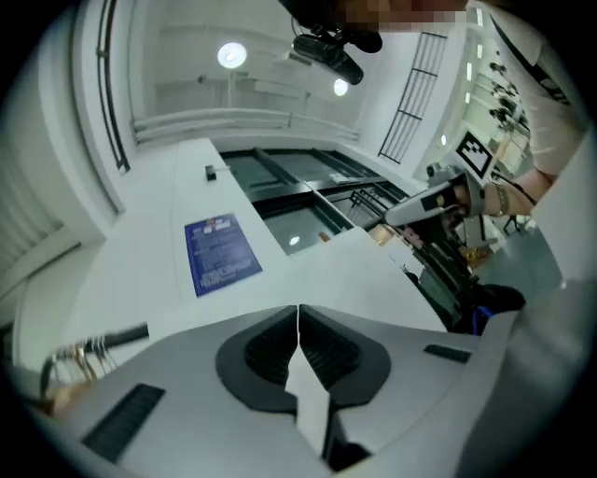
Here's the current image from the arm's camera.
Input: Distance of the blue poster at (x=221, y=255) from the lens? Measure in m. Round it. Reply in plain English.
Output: The range from the camera to the blue poster at (x=221, y=255) is 0.6 meters.
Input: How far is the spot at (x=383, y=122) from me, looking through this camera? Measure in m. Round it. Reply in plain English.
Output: Seen from the camera, the spot at (x=383, y=122) lies at a depth of 3.6 meters.
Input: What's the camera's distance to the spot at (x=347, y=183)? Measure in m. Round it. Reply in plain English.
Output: From where the picture was taken, the spot at (x=347, y=183) is about 2.2 meters away.
